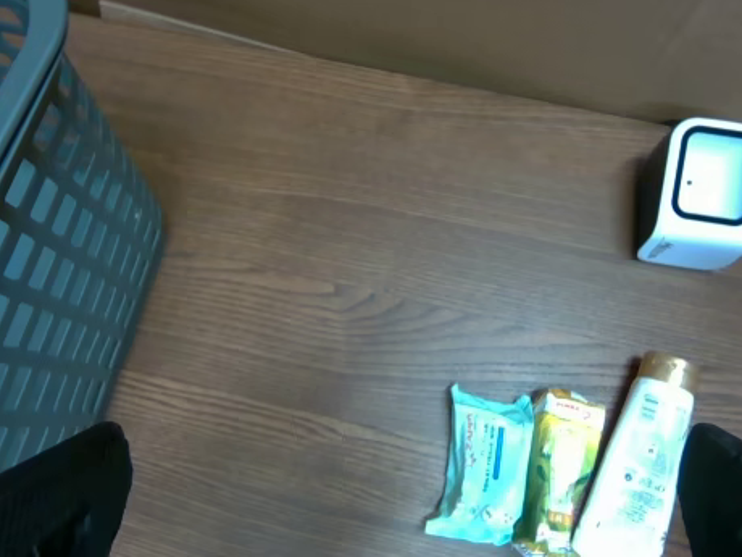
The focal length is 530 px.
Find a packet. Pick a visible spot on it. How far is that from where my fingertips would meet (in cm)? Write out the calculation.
Where the fingertips would meet: pixel (390, 454), depth: about 9.5 cm
Packet: pixel (492, 427), depth: about 44.6 cm
Forward = object depth - fingertip depth = 44.6 - 9.5 = 35.1 cm
Right of the fingertips: about 8.4 cm
Down from the fingertips: about 10.1 cm
Distance = sqrt(forward^2 + right^2 + down^2) = sqrt(35.1^2 + 8.4^2 + 10.1^2) = 37.5 cm
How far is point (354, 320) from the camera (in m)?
0.51
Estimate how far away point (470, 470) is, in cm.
43.9
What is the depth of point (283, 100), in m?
0.58
